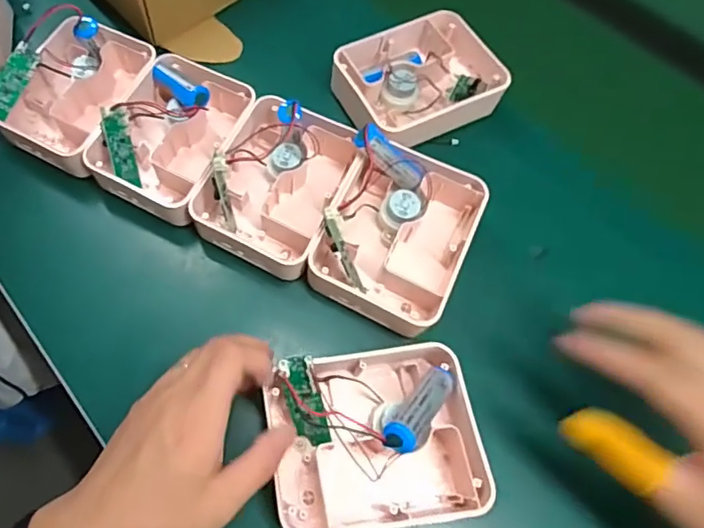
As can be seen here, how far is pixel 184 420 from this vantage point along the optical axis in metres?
0.301

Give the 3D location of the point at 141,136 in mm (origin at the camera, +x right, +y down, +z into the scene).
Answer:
(-187, -113, 442)

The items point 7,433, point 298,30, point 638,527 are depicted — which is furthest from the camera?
point 7,433

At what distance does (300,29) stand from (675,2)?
531 millimetres

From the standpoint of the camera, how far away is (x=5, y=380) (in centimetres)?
56.8

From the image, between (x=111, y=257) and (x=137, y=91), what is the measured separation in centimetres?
14.3

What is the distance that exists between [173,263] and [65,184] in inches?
4.74

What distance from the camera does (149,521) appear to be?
0.283 metres

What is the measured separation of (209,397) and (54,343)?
18.2cm

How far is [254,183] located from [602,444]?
0.294 metres

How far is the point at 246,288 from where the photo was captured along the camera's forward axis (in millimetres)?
423

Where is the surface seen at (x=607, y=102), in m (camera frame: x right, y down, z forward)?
(0.256, -0.170, 0.590)

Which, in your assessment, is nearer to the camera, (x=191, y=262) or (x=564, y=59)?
(x=191, y=262)

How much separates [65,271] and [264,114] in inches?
8.31

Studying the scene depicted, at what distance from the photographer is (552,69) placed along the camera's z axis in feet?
2.009

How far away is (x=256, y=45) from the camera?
49.7 cm

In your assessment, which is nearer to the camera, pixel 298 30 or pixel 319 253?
pixel 319 253

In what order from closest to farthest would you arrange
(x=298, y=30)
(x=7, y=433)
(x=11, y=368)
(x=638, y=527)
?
1. (x=638, y=527)
2. (x=298, y=30)
3. (x=11, y=368)
4. (x=7, y=433)

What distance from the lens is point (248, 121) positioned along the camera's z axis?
1.392 ft

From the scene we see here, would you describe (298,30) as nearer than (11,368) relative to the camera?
Yes

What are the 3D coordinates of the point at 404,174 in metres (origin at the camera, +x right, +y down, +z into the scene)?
(0.038, -0.071, 0.426)

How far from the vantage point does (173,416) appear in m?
0.302

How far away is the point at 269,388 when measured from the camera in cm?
35.7
